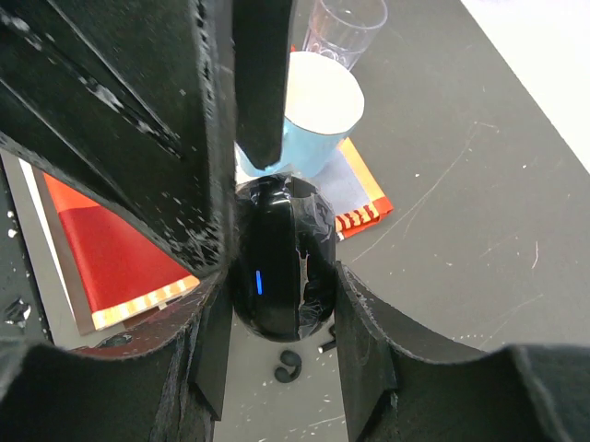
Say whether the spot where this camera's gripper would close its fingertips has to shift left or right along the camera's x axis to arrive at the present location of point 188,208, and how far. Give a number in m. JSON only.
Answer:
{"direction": "left", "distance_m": 0.024}

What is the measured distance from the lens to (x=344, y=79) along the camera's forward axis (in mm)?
308

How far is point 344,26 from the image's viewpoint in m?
0.39

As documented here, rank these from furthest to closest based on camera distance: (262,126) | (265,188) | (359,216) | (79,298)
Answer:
(359,216) → (79,298) → (262,126) → (265,188)

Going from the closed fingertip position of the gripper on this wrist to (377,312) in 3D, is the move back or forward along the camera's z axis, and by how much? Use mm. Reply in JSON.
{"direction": "back", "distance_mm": 53}

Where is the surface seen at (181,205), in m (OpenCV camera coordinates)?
(-0.029, -0.005, 0.092)

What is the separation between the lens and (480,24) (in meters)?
0.62

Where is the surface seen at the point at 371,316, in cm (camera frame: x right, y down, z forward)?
(2.0, 2.4, 9.3)

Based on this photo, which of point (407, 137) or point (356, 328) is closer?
point (356, 328)

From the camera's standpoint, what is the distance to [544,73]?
1.893ft

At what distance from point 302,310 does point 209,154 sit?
1.84 inches

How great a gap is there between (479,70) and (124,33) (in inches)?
24.65

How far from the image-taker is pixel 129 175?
0.287 feet

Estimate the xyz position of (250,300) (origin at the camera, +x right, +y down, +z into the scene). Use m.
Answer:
(-0.016, 0.027, 0.128)

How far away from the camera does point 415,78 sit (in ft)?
1.67

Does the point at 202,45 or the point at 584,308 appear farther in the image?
the point at 584,308

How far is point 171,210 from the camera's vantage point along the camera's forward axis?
0.09m

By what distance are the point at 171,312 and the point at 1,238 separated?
0.908ft

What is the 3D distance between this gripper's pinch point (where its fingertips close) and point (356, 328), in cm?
5.7

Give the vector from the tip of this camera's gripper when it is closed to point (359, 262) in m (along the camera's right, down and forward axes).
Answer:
(0.070, 0.020, 0.221)

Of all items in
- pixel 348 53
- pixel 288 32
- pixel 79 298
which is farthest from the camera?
pixel 348 53

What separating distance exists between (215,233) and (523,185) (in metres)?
0.52

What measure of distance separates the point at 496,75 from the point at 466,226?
11.80 inches

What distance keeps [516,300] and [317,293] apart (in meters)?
0.38

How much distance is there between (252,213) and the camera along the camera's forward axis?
0.12 metres

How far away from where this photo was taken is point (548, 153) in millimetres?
532

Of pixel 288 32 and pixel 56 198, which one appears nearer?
pixel 288 32
